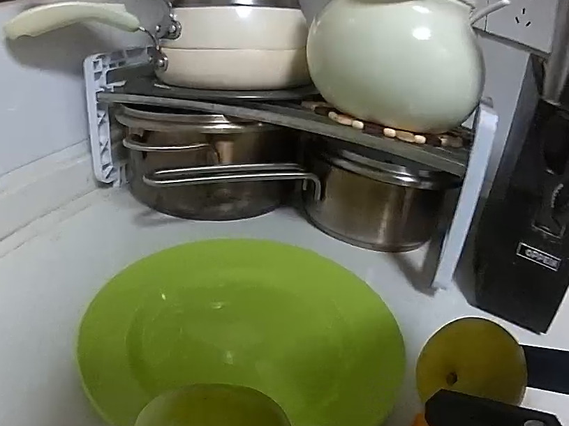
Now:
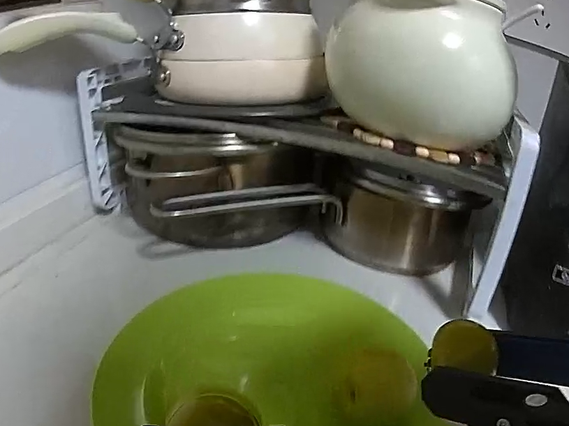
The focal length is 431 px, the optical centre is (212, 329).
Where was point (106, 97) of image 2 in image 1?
[110, 80]
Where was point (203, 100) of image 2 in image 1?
[197, 84]
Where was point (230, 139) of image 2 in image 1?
[218, 118]
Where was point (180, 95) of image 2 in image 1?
[176, 80]
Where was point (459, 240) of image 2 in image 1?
[433, 220]
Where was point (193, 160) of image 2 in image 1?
[185, 137]
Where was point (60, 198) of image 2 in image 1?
[64, 169]
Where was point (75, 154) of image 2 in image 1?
[79, 131]
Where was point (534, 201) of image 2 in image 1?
[498, 180]
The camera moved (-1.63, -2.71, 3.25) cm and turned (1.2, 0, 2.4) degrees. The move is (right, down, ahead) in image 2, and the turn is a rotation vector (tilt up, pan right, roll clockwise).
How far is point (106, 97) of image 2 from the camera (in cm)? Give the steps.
Same point in image 1: (110, 80)
Lens distortion: too large to triangulate
Depth by eye ~ 37.8 cm
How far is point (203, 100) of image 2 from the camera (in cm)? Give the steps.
Same point in image 1: (197, 84)
Lens distortion: too large to triangulate
Depth by eye ~ 33.3 cm
